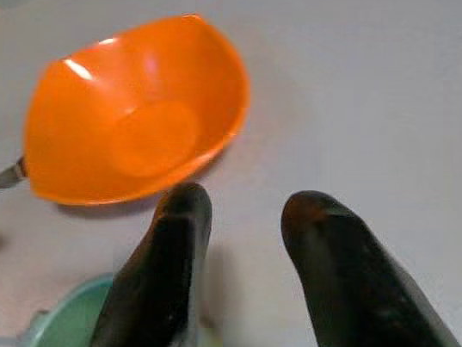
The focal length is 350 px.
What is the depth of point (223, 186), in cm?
26.9
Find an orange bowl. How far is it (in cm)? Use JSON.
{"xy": [130, 114], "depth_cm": 33.0}
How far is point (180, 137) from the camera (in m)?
0.306
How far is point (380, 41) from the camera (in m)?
0.323
